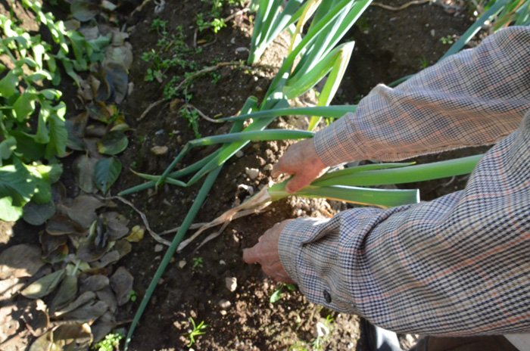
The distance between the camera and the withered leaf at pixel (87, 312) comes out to 953 mm.
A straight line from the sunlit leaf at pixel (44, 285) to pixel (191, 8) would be 873 mm long.
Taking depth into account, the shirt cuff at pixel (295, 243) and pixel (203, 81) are 621 mm apart.
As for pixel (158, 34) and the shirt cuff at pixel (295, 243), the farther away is pixel (158, 34).
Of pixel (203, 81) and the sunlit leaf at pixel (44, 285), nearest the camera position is the sunlit leaf at pixel (44, 285).
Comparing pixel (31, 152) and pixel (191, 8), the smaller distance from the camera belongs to pixel (31, 152).
